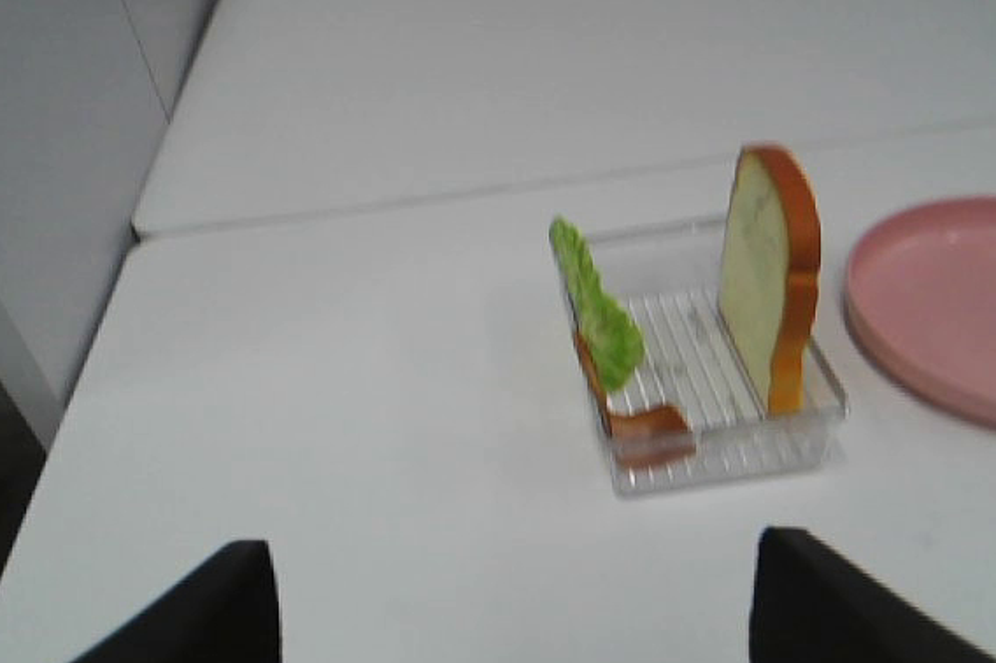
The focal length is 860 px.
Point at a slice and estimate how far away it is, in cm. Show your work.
Pixel: (770, 248)
Endpoints: (758, 395), (783, 148)
Apparent size = √((783 − 758)² + (395 − 148)²) = 248 px
Physical size ≈ 14.8 cm
Depth = focal length × physical size ÷ apparent size = 860 × 14.8 ÷ 248 = 51.3 cm
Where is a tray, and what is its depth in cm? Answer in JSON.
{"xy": [658, 269], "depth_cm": 61.4}
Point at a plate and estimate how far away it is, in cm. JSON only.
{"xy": [958, 283], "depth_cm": 59.6}
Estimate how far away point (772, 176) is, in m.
0.468
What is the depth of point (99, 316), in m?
0.673
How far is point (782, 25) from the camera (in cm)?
94.5
